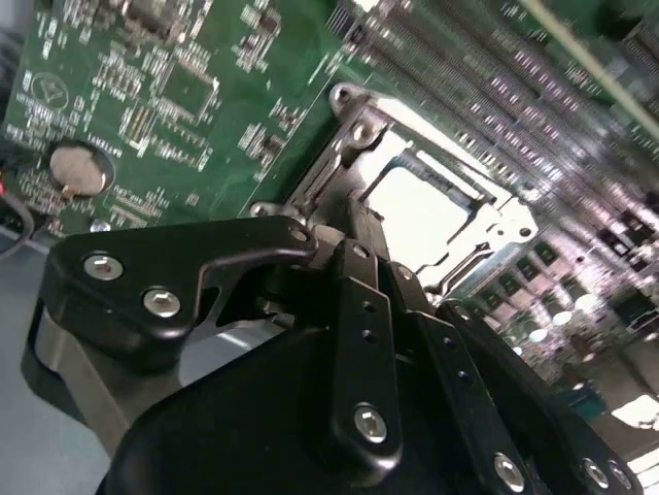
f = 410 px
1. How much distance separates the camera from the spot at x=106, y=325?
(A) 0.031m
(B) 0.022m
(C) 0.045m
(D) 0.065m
D
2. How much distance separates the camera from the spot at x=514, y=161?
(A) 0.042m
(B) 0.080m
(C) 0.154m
C
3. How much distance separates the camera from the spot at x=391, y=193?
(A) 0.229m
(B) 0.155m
B
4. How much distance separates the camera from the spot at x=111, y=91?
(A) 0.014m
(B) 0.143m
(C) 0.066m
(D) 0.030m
B
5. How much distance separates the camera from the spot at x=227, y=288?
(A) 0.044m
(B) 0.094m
B
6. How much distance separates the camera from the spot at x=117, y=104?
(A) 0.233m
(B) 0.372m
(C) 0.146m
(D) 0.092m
C
